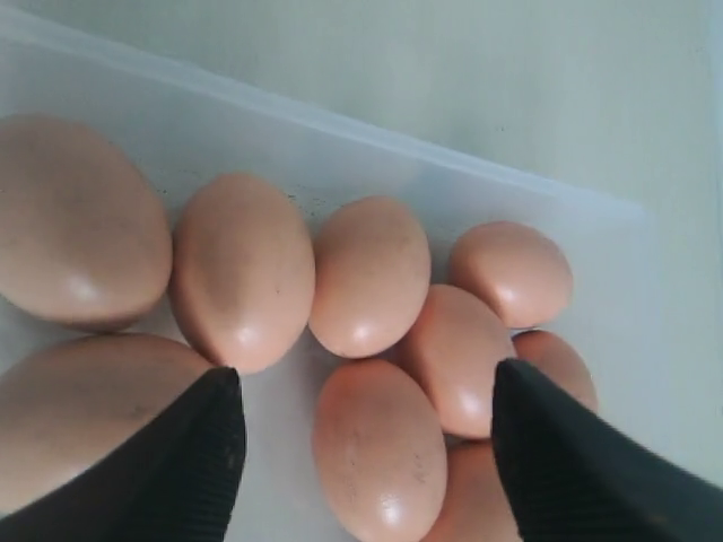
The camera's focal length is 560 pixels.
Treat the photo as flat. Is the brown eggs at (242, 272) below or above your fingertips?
Above

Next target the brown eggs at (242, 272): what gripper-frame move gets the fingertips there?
Left 3.2 centimetres, up 1.7 centimetres, forward 3.5 centimetres

